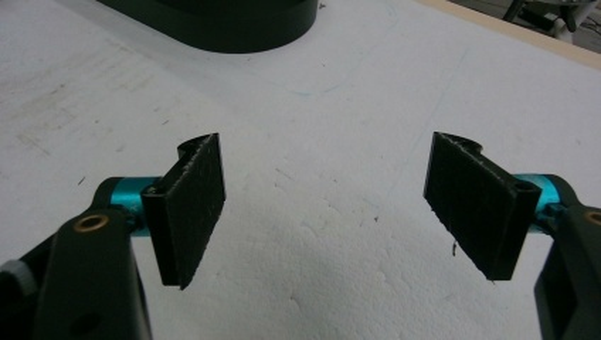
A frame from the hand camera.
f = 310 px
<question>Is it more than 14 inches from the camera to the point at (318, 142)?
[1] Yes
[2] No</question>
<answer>2</answer>
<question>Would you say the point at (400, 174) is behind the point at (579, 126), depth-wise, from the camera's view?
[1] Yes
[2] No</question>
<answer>2</answer>
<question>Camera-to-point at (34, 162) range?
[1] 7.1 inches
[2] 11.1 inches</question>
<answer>1</answer>
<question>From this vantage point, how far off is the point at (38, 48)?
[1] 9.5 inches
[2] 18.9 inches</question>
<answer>1</answer>
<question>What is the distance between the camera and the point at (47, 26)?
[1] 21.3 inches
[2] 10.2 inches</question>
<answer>2</answer>
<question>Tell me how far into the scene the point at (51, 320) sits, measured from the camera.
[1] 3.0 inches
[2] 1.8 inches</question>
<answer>2</answer>
